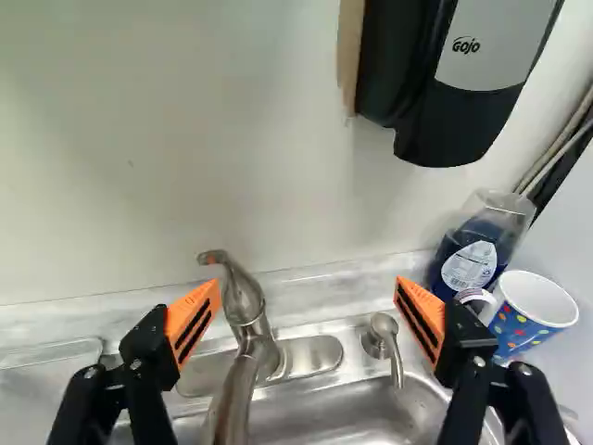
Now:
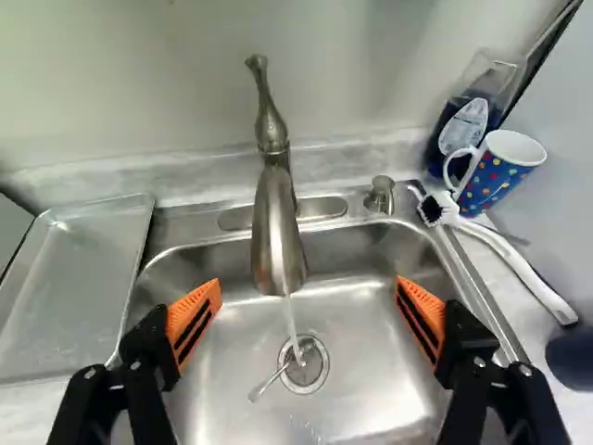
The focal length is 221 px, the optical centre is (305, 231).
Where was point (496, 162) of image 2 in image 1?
[520, 319]
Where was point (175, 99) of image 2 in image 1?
[135, 245]
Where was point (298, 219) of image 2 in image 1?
[285, 377]
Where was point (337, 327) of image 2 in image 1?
out of view
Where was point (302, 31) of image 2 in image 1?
[281, 182]
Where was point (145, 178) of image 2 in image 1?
[92, 323]
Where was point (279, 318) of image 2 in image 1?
out of view
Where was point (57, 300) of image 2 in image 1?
out of view
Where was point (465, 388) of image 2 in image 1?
on the gripper
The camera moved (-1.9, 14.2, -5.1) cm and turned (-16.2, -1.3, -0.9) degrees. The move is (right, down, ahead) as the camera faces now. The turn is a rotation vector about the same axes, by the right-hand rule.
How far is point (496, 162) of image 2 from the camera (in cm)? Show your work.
Match in image 1: (520, 319)
Lens distortion: small
With the camera's turn undone = (520, 319) rotated by (16.2, 1.3, 0.9) degrees = (514, 257)
Parallax in y = 257 - 162 = 95 px
Pixels from centre = 257 - 231 = 26 px
Depth = (focal length * move down - pixels from centre * move ahead) / parallax = (221 * 14.2 - 26 * (-5.1)) / 95 = (3138.2 - (-132.6)) / 95 = 3270.8 / 95 = 34.4 cm
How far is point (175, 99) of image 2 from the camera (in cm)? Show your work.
Match in image 1: (135, 245)
Lens distortion: small
With the camera's turn undone = (135, 245) rotated by (16.2, 1.3, 0.9) degrees = (139, 179)
Parallax in y = 179 - 99 = 80 px
Pixels from centre = 179 - 231 = -52 px
Depth = (focal length * move down - pixels from centre * move ahead) / parallax = (221 * 14.2 - (-52) * (-5.1)) / 80 = (3138.2 - 265.2) / 80 = 2873 / 80 = 35.9 cm
